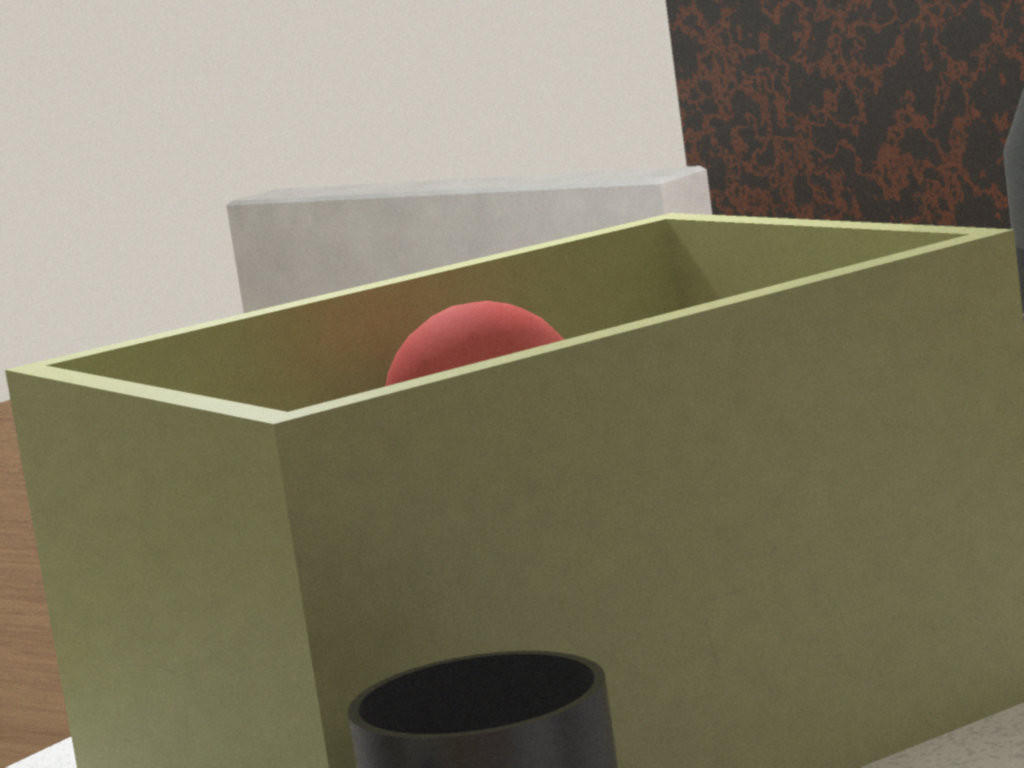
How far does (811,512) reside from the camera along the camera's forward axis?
876mm

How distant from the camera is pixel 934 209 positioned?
5857 mm

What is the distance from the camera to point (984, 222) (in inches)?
225.80

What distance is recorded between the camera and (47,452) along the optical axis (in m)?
0.908

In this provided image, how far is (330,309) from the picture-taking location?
3.227 feet

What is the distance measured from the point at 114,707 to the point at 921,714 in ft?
0.927

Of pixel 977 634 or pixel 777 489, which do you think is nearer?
pixel 777 489

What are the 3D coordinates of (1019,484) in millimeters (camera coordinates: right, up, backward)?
(181, -36, -928)

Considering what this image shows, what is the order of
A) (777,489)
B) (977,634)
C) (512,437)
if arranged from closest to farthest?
(512,437), (777,489), (977,634)

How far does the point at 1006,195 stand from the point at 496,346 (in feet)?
15.980

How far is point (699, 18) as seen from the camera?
6.390 metres

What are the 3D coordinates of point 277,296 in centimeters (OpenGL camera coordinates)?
(-23.9, 8.9, -264.7)

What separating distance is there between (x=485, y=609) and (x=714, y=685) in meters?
0.097

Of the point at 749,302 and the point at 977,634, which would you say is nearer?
the point at 749,302

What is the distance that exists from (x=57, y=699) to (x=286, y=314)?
3.013 m

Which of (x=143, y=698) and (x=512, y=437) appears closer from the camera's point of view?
(x=512, y=437)

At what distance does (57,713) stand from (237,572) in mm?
3099

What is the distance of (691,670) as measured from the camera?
0.853m

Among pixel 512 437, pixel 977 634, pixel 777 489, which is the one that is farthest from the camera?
pixel 977 634

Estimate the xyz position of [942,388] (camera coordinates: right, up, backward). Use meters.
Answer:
(0.150, -0.002, -0.904)

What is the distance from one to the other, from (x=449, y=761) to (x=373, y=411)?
122 mm

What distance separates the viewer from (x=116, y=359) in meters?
0.936

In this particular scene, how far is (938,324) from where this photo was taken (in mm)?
900
